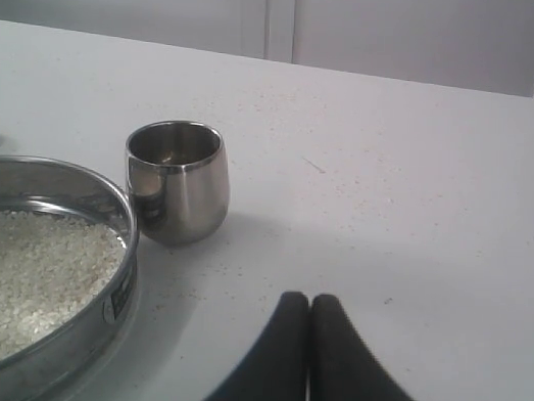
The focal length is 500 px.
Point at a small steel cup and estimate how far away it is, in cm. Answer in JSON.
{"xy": [170, 177], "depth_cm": 35.4}
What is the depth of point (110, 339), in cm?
31.8
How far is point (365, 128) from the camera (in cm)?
60.2
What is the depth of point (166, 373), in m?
0.312
